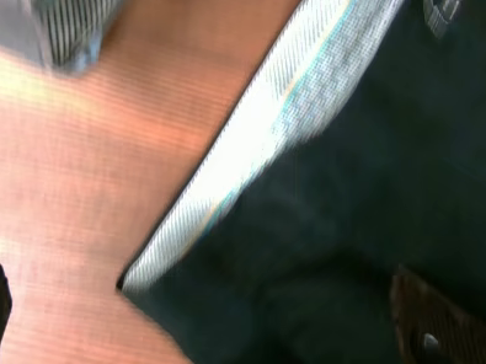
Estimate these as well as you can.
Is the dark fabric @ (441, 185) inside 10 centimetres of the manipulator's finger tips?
nope
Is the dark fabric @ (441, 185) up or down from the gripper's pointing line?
down
